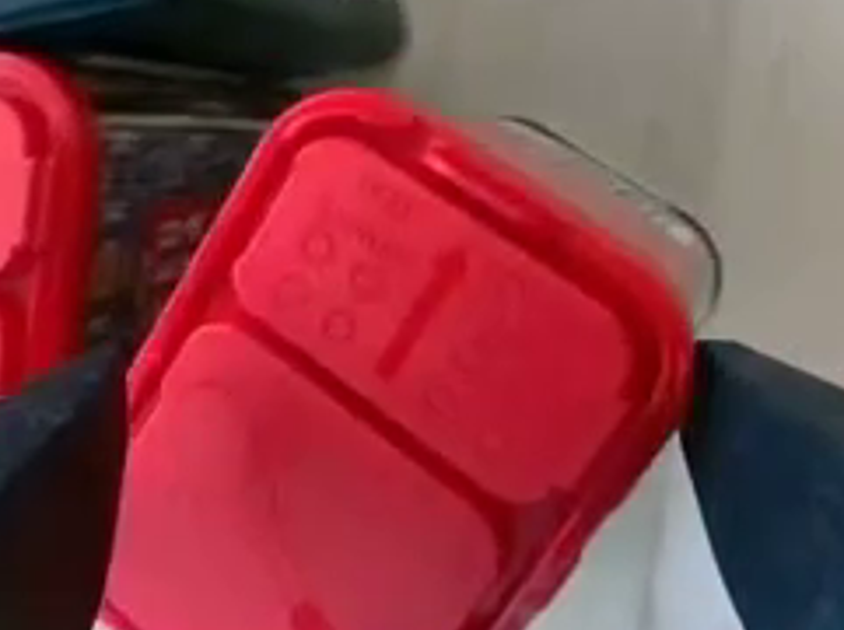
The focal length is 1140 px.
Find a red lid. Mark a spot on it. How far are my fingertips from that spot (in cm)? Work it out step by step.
Where the fingertips would meet: pixel (414, 392), depth ~ 11.0 cm
Red lid: pixel (232, 306), depth ~ 10.4 cm
Ahead = object depth - fingertip depth = 10.4 - 11.0 = -0.6 cm
Right of the fingertips ~ -1.7 cm
Down from the fingertips ~ -0.9 cm
Straight-line distance = sqrt(ahead**2 + right**2 + down**2) = sqrt((-0.6)**2 + (-1.7)**2 + (-0.9)**2) = 2.0 cm
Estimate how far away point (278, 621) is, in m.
0.105
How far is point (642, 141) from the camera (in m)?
0.173
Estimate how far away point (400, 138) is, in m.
0.098
